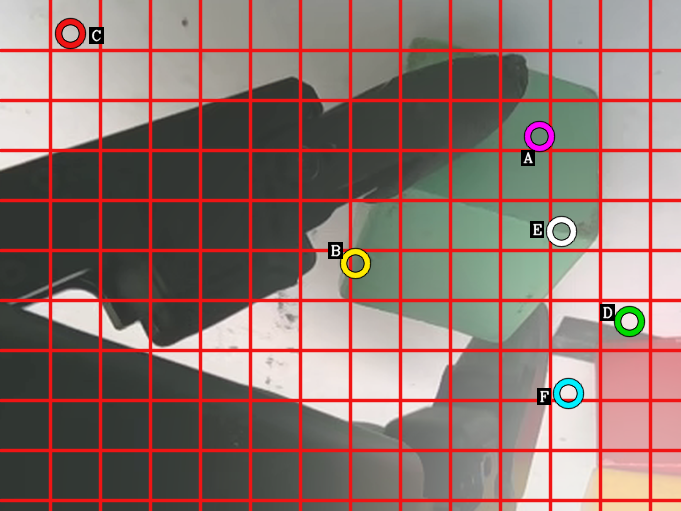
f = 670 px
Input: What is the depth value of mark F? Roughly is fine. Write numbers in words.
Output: twenty-nine centimetres
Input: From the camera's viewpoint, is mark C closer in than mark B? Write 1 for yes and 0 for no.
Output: 0
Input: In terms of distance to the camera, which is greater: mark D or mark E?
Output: mark D
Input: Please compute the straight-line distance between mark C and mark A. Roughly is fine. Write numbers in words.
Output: thirteen centimetres
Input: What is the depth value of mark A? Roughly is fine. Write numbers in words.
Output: fifteen centimetres
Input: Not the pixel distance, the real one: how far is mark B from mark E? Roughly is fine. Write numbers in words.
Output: five centimetres
